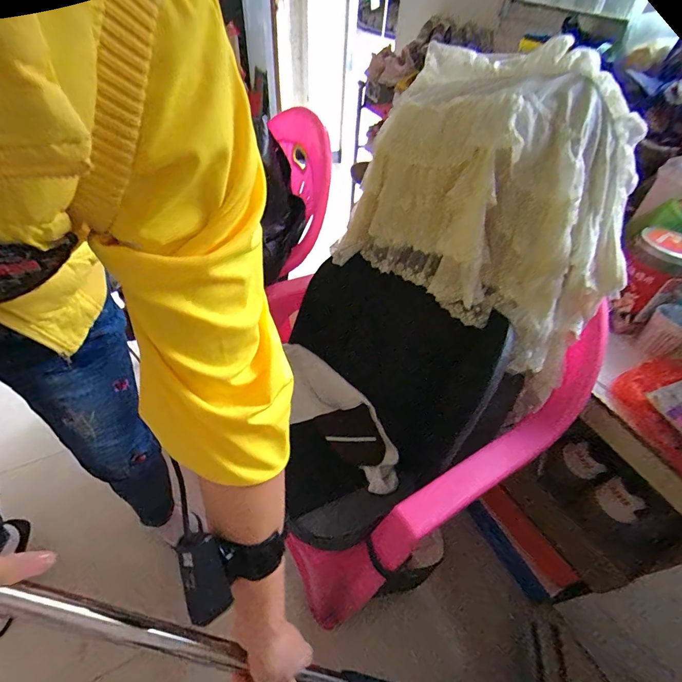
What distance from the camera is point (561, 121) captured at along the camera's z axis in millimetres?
455

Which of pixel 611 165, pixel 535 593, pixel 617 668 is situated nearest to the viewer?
pixel 611 165

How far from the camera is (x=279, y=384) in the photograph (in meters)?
0.298

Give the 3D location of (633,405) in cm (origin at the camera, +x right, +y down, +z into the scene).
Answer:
(44.6, 9.8, 56.2)

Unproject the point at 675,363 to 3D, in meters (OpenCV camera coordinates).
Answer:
(0.576, 0.039, 0.636)

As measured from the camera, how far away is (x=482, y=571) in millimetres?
949

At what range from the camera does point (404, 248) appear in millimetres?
649

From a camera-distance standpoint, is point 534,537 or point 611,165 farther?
point 534,537

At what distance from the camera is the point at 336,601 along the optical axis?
0.796 metres

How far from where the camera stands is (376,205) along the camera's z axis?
62.5 centimetres

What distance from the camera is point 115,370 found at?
530 millimetres

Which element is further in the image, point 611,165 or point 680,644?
point 680,644

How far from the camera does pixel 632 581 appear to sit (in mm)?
693

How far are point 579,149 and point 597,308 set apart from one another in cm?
21.4

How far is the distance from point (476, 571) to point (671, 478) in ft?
1.974

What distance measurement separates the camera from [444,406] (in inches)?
25.83

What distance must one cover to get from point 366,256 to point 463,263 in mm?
232

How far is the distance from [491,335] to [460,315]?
0.061 m

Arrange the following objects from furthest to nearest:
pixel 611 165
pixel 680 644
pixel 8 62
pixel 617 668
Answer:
pixel 617 668
pixel 680 644
pixel 611 165
pixel 8 62

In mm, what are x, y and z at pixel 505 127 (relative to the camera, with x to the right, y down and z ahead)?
(198, -257, 444)

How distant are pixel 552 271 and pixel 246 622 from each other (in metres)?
0.569

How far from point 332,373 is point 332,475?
0.646 ft

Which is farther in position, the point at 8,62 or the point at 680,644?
the point at 680,644
